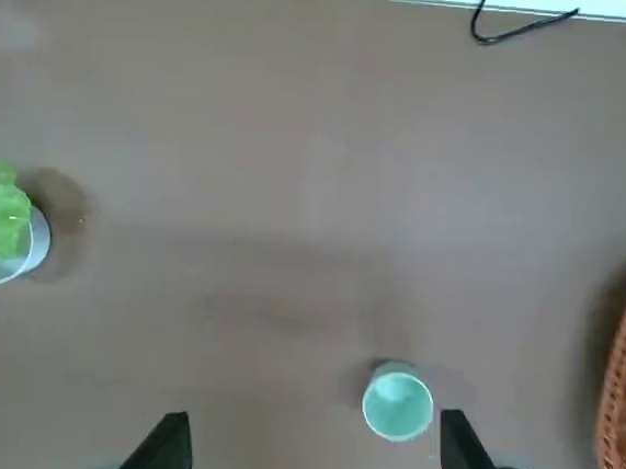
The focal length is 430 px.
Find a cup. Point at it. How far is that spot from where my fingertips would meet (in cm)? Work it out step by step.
Where the fingertips would meet: pixel (319, 413), depth: about 15.6 cm
Cup: pixel (398, 403), depth: about 53.7 cm
Ahead = object depth - fingertip depth = 53.7 - 15.6 = 38.1 cm
Right of the fingertips: about 8.0 cm
Down from the fingertips: about 12.2 cm
Total distance = sqrt(ahead^2 + right^2 + down^2) = sqrt(38.1^2 + 8.0^2 + 12.2^2) = 40.8 cm
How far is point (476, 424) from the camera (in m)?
0.549
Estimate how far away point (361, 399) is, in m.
0.559
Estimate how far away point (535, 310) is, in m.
0.532
